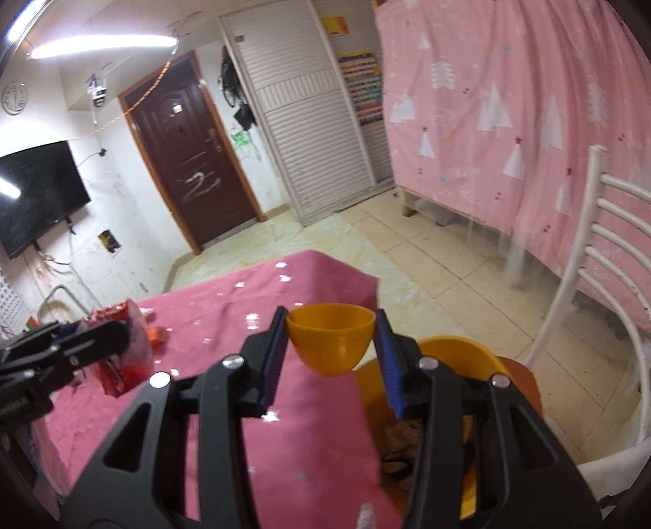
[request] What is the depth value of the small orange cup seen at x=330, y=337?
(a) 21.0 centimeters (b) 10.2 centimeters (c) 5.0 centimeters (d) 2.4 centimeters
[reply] b
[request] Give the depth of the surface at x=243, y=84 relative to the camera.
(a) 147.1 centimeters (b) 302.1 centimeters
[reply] a
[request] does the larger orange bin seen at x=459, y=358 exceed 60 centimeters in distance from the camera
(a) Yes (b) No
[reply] b
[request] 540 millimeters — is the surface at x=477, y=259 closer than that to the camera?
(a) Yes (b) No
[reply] b
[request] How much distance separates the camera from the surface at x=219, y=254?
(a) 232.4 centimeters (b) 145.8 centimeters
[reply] a
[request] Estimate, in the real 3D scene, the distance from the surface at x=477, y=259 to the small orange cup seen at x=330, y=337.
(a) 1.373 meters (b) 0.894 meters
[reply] a
